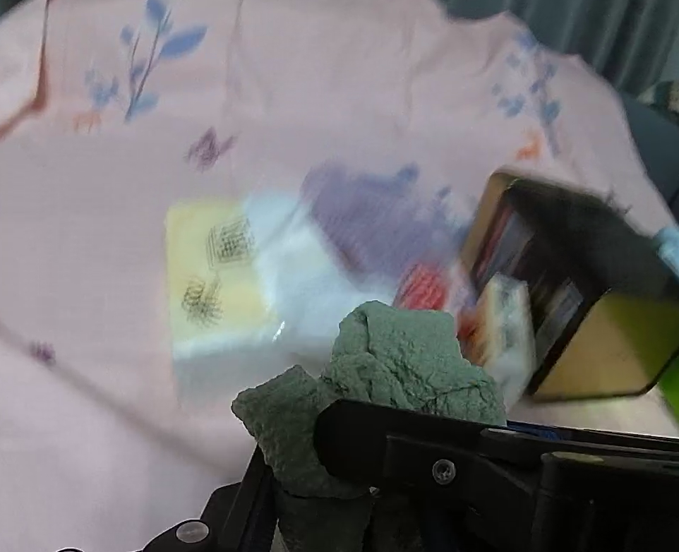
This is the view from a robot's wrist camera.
Is a crumpled green cloth in the frame? Yes or no?
Yes
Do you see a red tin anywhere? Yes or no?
No
